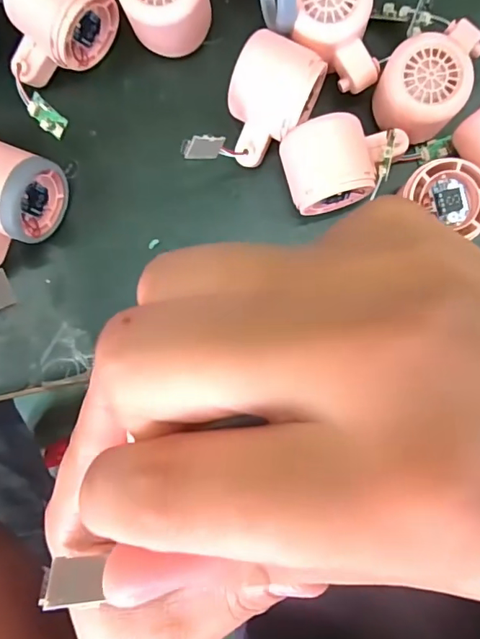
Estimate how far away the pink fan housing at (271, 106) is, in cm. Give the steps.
Edge pixels: (293, 41), (240, 165)
Real size ≈ 9.4 cm
Apparent size = √((293 - 240)² + (165 - 41)²) = 135 px
Focal length ≈ 470 px
Depth = focal length × real size / apparent size = 470 × 9.4 / 135 = 32.7 cm
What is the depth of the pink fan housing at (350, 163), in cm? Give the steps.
Edge pixels: (278, 150), (407, 150)
Real size ≈ 9.1 cm
Apparent size = 407 - 278 = 129 px
Depth = focal length × real size / apparent size = 470 × 9.1 / 129 = 33.2 cm
